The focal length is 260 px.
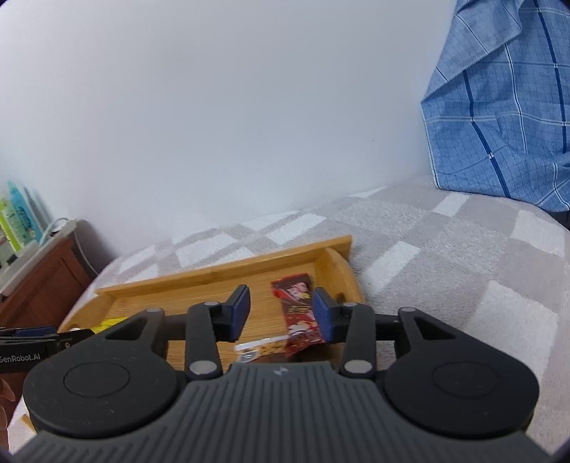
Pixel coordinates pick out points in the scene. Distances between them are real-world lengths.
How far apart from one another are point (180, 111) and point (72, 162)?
319 mm

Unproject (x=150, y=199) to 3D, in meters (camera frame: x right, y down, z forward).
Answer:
(-0.277, -0.057, 0.515)

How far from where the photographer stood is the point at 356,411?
4.2 cm

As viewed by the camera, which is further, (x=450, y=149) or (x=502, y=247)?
(x=450, y=149)

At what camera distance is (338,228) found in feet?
1.16

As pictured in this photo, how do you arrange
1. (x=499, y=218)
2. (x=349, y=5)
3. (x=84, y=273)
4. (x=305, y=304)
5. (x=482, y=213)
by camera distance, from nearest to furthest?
(x=305, y=304) → (x=499, y=218) → (x=482, y=213) → (x=349, y=5) → (x=84, y=273)

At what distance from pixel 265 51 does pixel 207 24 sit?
11.6 centimetres

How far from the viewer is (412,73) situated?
37.0cm

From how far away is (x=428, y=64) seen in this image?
1.165 ft

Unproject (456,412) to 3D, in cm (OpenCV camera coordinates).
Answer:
(3.6, 3.8, 3.5)

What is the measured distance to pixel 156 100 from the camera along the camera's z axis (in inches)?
16.34

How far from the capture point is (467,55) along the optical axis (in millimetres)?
304

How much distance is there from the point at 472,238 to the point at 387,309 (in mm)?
142

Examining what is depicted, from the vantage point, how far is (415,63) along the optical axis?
0.36 m

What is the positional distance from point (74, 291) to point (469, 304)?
2.298 ft

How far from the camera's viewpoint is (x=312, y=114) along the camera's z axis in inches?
16.70

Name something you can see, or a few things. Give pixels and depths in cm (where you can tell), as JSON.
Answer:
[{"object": "red chocolate bar", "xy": [299, 310], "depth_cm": 20.0}, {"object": "blue plaid cloth", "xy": [506, 106]}]

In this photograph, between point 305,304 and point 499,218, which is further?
point 499,218
